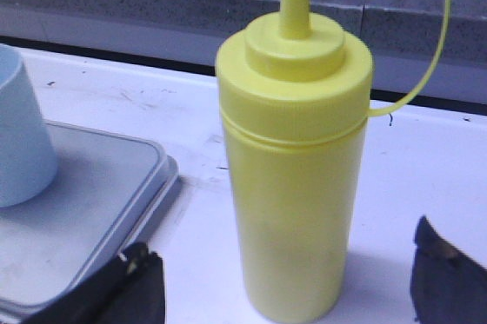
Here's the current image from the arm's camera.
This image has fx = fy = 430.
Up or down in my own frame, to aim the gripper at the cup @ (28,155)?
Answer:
down
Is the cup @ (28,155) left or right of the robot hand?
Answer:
left
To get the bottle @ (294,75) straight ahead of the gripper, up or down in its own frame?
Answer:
up
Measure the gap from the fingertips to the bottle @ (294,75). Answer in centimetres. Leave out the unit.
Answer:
7.0
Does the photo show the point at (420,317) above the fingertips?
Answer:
no
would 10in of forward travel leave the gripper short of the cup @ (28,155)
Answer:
no
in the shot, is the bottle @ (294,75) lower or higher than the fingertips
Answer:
higher
